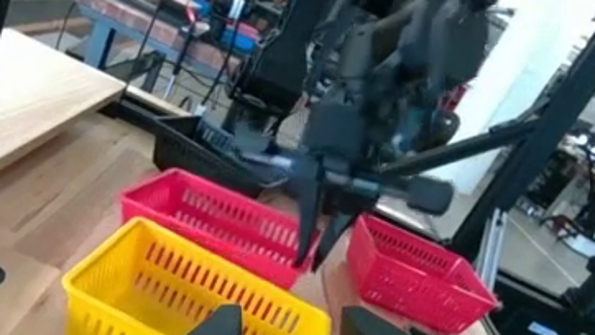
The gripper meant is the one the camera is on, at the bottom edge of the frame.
* **left or right from the fingertips to the yellow basket at 152,283:** left
* **the yellow basket at 152,283 z-depth (cm):** 38.2
